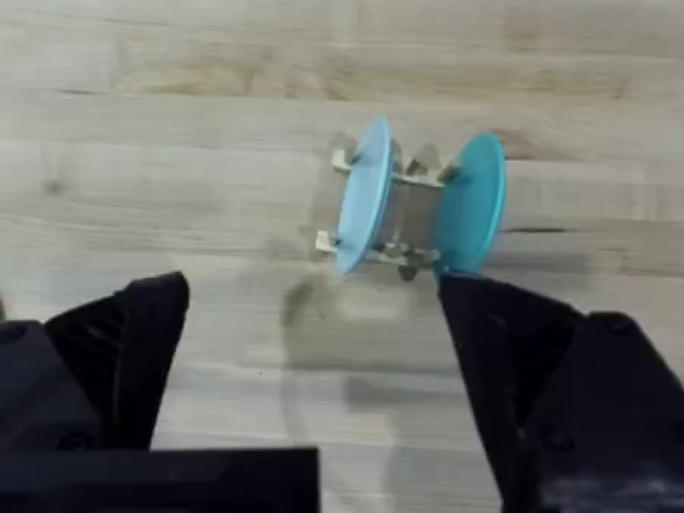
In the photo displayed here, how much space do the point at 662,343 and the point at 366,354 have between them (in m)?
0.237

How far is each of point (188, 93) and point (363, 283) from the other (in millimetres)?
220

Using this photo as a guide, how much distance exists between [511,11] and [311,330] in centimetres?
31.9

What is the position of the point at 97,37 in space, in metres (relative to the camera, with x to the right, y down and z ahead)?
(-0.213, -0.192, 0.469)

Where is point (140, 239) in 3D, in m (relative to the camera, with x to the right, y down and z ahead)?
(-0.170, -0.015, 0.459)

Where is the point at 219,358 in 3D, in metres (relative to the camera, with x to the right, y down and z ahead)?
(-0.102, 0.084, 0.454)

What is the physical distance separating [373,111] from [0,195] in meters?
0.327

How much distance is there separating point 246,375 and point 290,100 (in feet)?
0.766

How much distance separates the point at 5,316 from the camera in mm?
453

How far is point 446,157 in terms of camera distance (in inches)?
18.40

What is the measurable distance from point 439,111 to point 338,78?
89 millimetres

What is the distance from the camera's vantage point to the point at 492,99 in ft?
1.547

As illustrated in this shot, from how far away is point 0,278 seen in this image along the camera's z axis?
17.89 inches

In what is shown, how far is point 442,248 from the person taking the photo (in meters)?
0.428

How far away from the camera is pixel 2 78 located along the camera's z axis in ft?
1.526

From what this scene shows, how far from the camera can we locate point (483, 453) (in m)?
0.453

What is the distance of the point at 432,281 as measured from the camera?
46.1 cm

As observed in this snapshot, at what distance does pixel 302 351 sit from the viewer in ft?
1.495
